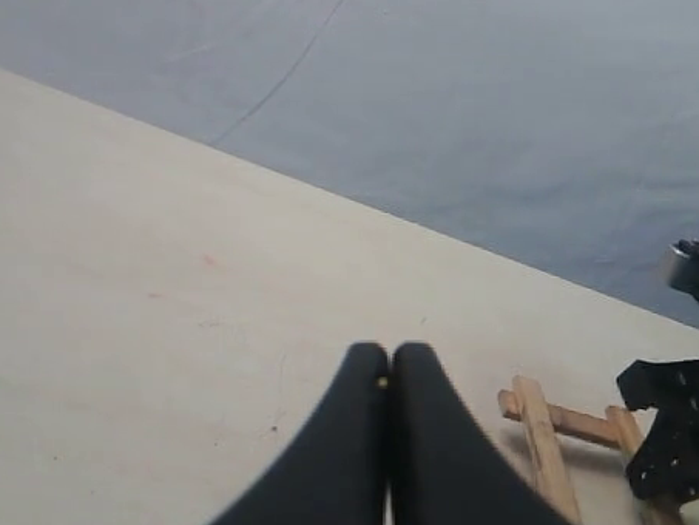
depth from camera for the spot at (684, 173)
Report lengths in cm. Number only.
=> 83.2
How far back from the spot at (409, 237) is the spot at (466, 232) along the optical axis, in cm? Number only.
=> 16.1
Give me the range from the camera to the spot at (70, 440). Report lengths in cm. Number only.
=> 37.1
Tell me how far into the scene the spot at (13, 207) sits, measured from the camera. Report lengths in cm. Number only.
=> 50.4
